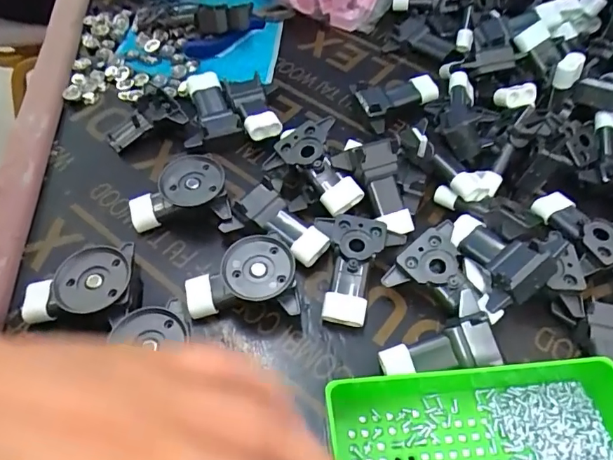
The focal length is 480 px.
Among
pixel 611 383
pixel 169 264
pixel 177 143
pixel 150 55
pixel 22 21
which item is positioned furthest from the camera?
pixel 22 21

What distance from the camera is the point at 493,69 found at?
1.235ft

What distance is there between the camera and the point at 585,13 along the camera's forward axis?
1.412ft

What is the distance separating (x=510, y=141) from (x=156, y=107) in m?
0.267

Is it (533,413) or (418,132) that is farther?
(418,132)

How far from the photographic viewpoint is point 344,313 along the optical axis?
27.9cm

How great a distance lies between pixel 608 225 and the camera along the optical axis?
30.7 centimetres

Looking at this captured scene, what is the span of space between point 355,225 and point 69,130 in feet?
0.792

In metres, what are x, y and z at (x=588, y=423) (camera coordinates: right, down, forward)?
(0.144, 0.099, 0.242)

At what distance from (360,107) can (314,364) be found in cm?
21.8

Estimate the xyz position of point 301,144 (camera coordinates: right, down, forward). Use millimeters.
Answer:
(-3, -58, 322)

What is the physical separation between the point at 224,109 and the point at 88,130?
4.32 inches

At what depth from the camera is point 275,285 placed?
27.2 centimetres

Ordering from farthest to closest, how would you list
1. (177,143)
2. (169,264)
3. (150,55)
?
(150,55)
(177,143)
(169,264)

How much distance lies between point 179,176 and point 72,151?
110 mm

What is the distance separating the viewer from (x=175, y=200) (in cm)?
30.8

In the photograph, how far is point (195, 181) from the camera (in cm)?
31.3

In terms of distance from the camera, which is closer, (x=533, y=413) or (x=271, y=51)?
(x=533, y=413)

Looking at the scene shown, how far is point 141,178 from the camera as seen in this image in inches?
13.62

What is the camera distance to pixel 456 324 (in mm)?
264

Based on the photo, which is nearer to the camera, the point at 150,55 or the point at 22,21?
the point at 150,55

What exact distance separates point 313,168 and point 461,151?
0.357 feet

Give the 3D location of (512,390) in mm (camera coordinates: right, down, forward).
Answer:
(109, 85, 253)
